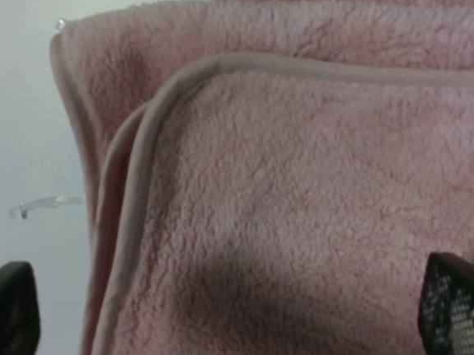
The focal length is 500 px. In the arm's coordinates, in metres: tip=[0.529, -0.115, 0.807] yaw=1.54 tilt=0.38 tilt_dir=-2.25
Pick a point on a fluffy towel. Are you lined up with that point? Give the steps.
Fluffy towel: at (297, 187)
Where the gripper would land: (265, 239)
Gap right in the picture ≈ 0.010 m
Gap up in the picture ≈ 0.016 m
Picture right, in the arm's axes = (cos(yaw), sin(yaw)) = (cos(1.54), sin(1.54)) = (0.031, 1.000)
Picture up, in the arm's axes = (-sin(yaw), cos(yaw)) = (-1.000, 0.031)
Move = gap right × picture right + gap up × picture up = 0.010 × (0.031, 1.000) + 0.016 × (-1.000, 0.031) = (-0.016, 0.010) m
Goal = tip + move = (0.529, -0.115) + (-0.016, 0.010) = (0.513, -0.105) m
Distance to move = √((-0.016)² + 0.010²) = 0.019 m
Lined up (within 0.02 m)? 0.019 < 0.02, so yes
